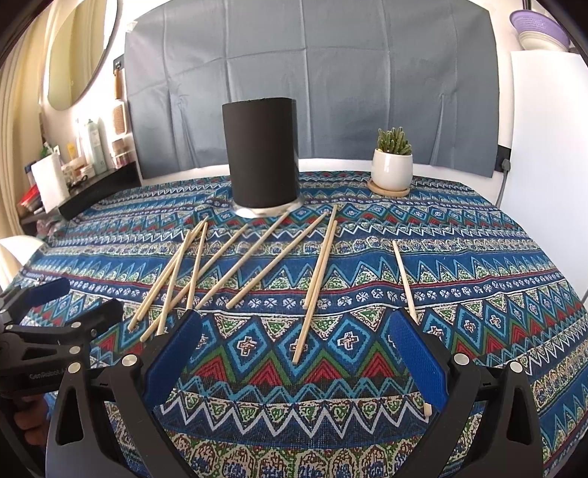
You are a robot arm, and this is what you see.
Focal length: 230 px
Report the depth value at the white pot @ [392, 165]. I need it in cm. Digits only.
35.0
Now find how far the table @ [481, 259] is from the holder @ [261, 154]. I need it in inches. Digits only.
12.2
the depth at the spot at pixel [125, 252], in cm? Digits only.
26.0
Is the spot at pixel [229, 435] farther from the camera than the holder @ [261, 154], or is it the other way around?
holder @ [261, 154]
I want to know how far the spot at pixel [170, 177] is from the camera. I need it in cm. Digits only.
64.7
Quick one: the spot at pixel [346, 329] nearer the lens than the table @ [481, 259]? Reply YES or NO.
YES
